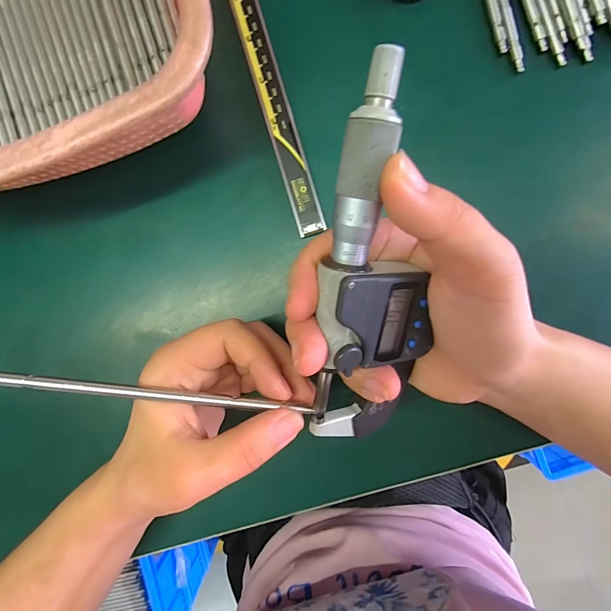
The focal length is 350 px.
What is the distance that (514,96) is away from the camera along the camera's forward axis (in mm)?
207

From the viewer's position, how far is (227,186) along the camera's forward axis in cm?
22.1

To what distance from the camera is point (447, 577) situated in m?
0.231

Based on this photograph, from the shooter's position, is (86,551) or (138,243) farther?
(138,243)

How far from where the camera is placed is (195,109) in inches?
8.00

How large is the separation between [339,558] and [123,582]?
2.115ft

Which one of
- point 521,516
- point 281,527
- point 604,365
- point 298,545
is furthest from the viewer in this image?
point 521,516

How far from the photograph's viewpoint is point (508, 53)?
0.661ft

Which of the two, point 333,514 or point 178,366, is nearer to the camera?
point 178,366

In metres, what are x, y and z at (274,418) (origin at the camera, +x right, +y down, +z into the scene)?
(-0.014, 0.050, 0.153)

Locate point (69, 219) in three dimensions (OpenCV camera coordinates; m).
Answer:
(-0.157, -0.057, 0.230)

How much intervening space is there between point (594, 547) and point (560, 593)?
0.223 m

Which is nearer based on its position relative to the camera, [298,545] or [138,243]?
[138,243]

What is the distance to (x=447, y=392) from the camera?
163mm

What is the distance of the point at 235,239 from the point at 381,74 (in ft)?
0.469

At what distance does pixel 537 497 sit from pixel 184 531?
1.317 meters

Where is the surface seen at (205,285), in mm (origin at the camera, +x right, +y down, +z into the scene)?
(-69, -14, 240)

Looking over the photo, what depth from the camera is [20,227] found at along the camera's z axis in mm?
232

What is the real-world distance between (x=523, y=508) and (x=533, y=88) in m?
1.402

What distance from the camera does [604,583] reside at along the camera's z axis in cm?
99.5

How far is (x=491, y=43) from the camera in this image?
0.665 ft

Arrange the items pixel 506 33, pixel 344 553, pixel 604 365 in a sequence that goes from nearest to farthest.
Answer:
pixel 604 365, pixel 506 33, pixel 344 553

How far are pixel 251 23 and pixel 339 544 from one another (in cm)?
36.8
